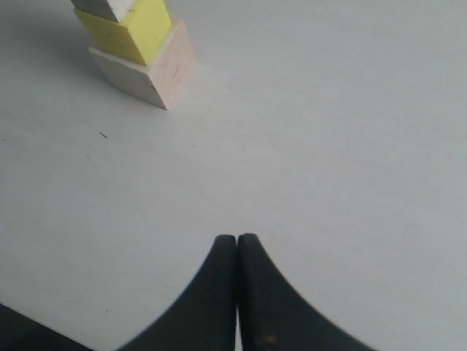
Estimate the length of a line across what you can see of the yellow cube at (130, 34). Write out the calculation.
Actual size ≈ 7.8 cm
Endpoints: (94, 39), (168, 29)
Size in pixels = √((168 - 94)² + (39 - 29)²) = 75 px
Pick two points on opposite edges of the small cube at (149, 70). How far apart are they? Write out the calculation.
Actual size ≈ 10.7 cm
Endpoints: (112, 83), (193, 57)
Size in pixels = √((193 - 112)² + (83 - 57)²) = 85 px
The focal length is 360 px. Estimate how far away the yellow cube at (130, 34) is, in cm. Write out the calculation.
Distance from the camera = focal length · actual size / size in pixels = 360 · 7.8 / 75 = 37.4 cm
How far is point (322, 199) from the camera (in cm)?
39.8
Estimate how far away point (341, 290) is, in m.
0.364
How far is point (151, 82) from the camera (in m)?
0.399
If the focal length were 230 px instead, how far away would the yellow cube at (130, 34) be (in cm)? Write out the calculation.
Distance from the camera = focal length · actual size / size in pixels = 230 · 7.8 / 75 = 23.9 cm
